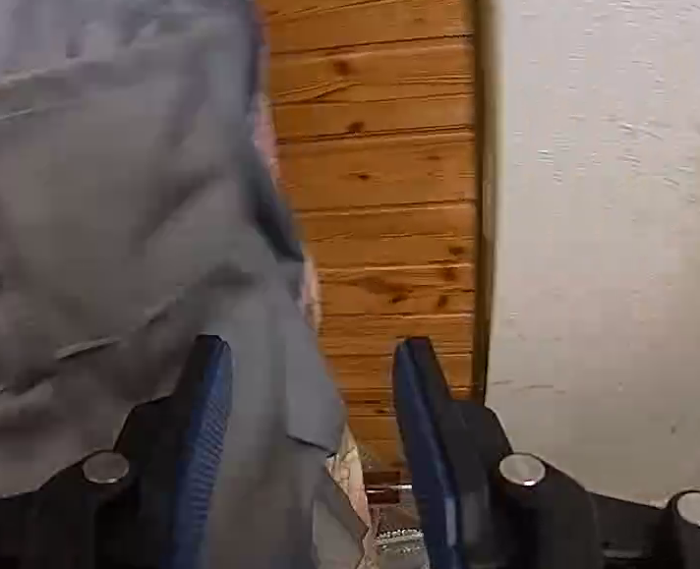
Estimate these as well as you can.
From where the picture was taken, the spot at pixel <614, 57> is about 47 centimetres away.
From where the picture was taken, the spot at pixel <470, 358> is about 83 centimetres away.
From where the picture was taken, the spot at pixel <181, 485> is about 7 centimetres away.
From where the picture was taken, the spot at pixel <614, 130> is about 53 centimetres away.
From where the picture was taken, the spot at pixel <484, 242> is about 66 centimetres away.
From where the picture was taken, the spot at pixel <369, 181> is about 60 centimetres away.
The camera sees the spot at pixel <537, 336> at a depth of 79 centimetres.
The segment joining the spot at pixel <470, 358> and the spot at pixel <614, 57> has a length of 47 centimetres.
